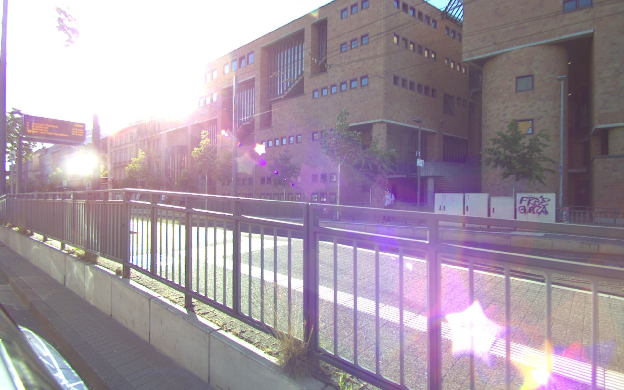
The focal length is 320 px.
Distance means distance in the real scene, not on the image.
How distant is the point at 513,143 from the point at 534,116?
626cm

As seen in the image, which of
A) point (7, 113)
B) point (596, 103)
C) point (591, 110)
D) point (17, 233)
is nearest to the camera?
point (17, 233)

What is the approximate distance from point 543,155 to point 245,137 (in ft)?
121

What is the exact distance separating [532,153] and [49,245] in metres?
24.1

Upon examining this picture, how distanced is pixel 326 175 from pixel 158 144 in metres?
40.0

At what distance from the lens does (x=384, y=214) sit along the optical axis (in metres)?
15.3

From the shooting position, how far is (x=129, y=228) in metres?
3.76

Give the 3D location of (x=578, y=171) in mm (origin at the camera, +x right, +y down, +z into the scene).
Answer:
(22271, -1765, 26564)

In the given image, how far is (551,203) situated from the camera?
11.3 m

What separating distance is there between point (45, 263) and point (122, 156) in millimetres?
74761

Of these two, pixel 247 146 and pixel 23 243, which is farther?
pixel 247 146

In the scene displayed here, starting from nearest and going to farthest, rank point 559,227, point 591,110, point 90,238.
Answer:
point 90,238 → point 559,227 → point 591,110

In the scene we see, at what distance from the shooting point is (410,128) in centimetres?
3223

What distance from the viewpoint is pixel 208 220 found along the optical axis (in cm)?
2041

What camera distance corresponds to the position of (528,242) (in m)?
9.39

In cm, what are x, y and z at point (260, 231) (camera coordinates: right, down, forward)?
(-200, 157, 1374)

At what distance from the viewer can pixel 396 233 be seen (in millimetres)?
12093

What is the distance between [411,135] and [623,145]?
16100mm

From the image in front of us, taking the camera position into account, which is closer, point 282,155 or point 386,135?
point 386,135

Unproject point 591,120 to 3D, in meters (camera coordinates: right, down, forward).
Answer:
(21.89, -5.47, 24.94)

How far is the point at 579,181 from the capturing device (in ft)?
90.9

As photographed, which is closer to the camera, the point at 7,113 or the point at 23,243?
the point at 23,243

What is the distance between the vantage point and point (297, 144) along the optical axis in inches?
1422
